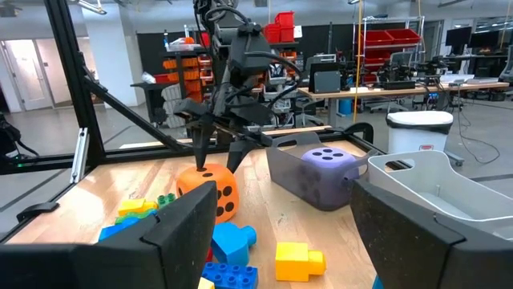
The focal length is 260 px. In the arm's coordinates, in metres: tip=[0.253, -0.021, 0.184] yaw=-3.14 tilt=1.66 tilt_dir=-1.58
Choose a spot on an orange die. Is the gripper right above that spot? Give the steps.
Orange die: at (195, 176)
Going straight down, the gripper lands: below the picture
Offset right in the picture ≈ -0.115 m
Offset up in the picture ≈ 0.275 m
Picture right, in the arm's axes = (cos(yaw), sin(yaw)) = (cos(-3.14), sin(-3.14)) = (-1.000, -0.002)
Picture up, in the arm's axes = (-sin(yaw), cos(yaw)) = (0.002, -1.000)
Move = offset right * picture right + offset up * picture up = -0.115 * (-1.000, -0.002) + 0.275 * (0.002, -1.000) = (0.116, -0.275) m
Goal = tip + move = (0.253, -0.021) + (0.116, -0.275) = (0.369, -0.296) m
Length of the move = sqrt(0.116^2 + (-0.275)^2) = 0.298 m
Lined up (within 0.02 m)? 0.298 >= 0.02, so no
